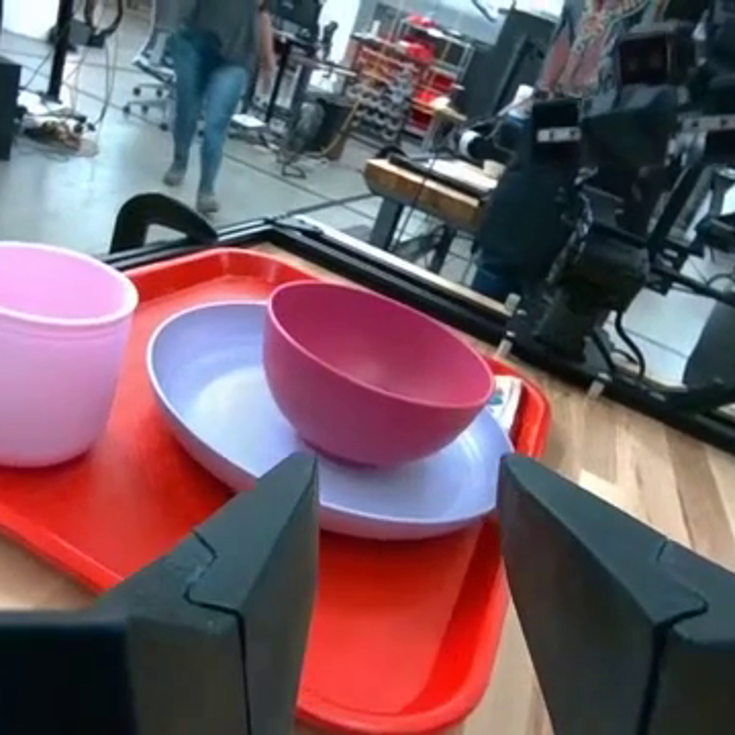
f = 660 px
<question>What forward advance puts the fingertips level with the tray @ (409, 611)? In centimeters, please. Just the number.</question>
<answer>17.5</answer>
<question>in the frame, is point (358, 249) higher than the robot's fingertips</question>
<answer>yes</answer>
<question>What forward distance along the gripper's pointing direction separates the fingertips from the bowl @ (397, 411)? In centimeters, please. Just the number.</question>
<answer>22.4</answer>
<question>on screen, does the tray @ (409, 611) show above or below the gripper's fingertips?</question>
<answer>below</answer>
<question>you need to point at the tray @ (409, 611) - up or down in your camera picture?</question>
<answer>down</answer>
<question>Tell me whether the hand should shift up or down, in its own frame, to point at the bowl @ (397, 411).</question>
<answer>down</answer>
